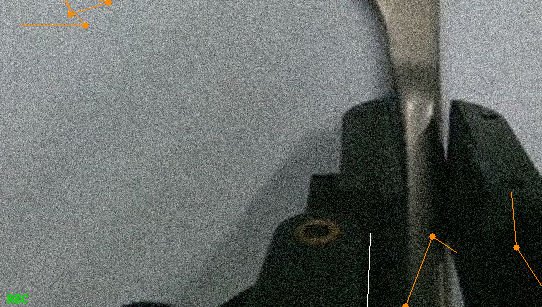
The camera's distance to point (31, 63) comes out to 0.126 meters.
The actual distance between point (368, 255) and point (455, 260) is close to 0.018 meters.
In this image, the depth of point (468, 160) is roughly 0.080 meters.
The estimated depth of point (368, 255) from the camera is 0.076 meters.
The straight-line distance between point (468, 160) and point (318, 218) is 0.026 meters.
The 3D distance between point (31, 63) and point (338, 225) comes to 0.087 meters.
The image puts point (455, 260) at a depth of 0.084 meters.
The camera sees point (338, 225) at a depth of 0.070 meters.
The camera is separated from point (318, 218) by 0.071 meters.
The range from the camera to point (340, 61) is 0.119 meters.
